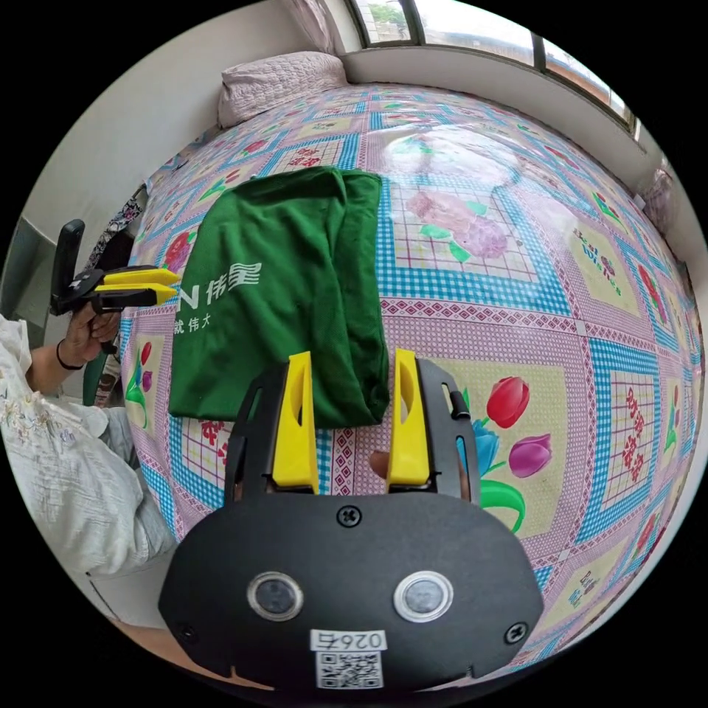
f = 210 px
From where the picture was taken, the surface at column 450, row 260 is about 0.25 m away.
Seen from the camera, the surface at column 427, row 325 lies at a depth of 0.23 m.
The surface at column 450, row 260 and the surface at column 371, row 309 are 0.14 m apart.
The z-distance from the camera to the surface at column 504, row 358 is 0.20 m.
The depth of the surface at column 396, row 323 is 0.24 m.
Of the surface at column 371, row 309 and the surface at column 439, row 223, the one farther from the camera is the surface at column 439, row 223.
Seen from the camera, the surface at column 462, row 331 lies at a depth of 0.22 m.
